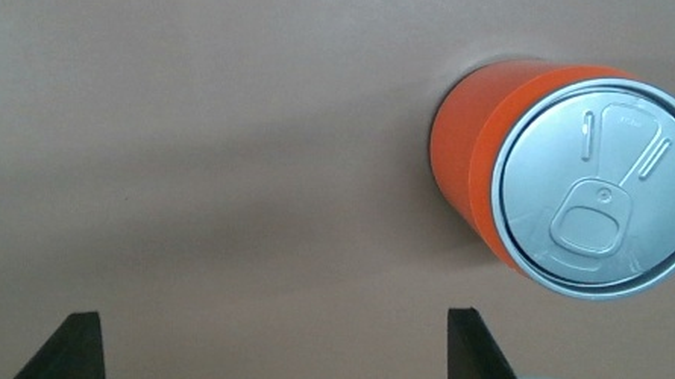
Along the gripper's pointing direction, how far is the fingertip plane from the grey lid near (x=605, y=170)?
25.9 cm
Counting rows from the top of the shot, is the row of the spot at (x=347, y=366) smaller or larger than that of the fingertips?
larger
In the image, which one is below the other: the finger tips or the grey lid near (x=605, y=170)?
the finger tips
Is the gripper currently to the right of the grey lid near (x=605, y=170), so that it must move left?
no
